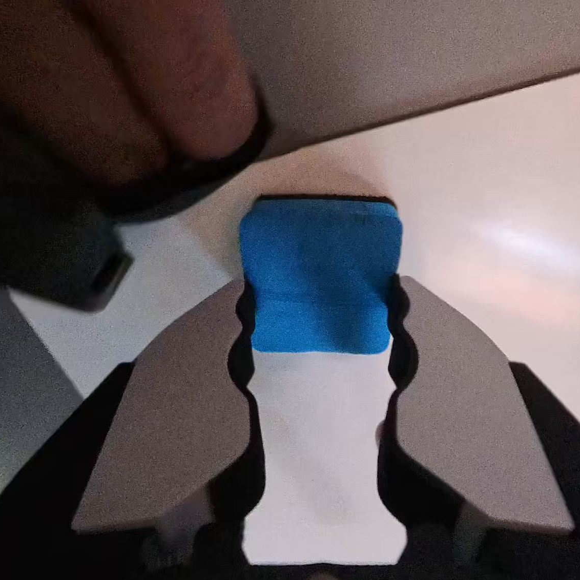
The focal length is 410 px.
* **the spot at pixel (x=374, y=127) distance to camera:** 13.1 cm
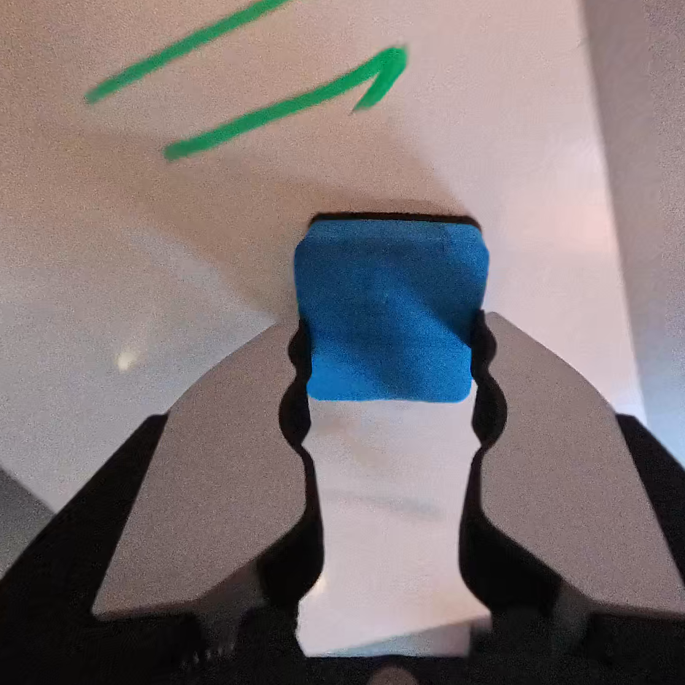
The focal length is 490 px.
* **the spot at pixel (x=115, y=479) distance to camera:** 8.3 cm
